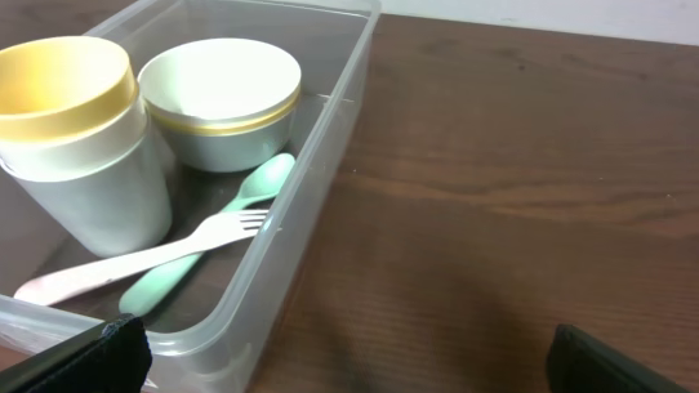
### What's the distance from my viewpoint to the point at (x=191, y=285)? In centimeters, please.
Around 25.5cm.

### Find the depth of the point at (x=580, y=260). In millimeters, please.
284mm, roughly.

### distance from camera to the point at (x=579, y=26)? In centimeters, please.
It's 54.3cm away.

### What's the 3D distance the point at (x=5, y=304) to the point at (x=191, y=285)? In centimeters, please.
Straight line: 11.9cm.

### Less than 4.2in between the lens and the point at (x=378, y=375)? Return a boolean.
False

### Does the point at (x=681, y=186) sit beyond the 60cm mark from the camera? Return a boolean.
False

